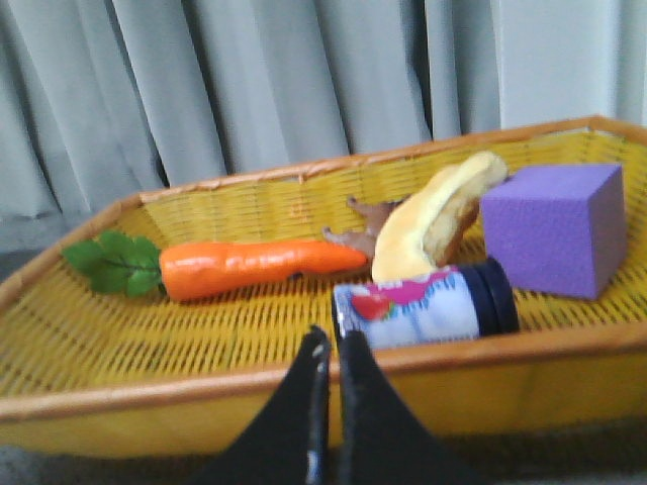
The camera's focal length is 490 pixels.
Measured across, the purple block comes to eight centimetres.
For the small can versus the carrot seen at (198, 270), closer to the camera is the small can.
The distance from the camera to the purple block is twenty-six centimetres.
